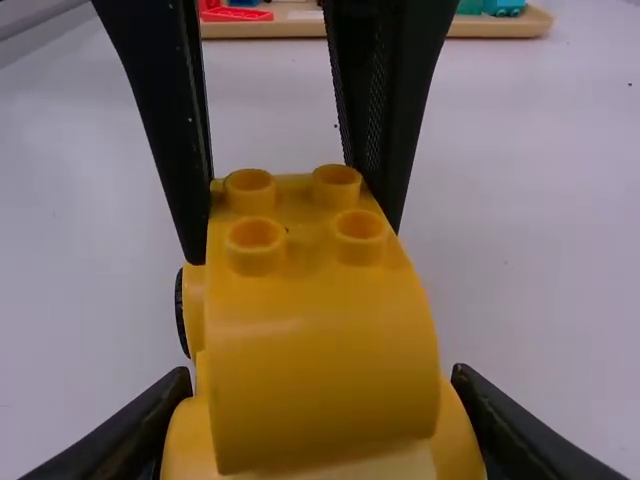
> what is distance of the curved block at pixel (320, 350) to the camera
Estimated at 5.5 cm.
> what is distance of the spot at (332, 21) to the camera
Estimated at 10.1 cm.
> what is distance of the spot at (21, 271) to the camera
Estimated at 14.5 cm.
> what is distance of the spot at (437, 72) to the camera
Estimated at 30.4 cm.
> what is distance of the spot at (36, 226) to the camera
Estimated at 16.5 cm.
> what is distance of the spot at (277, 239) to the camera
Estimated at 6.2 cm.
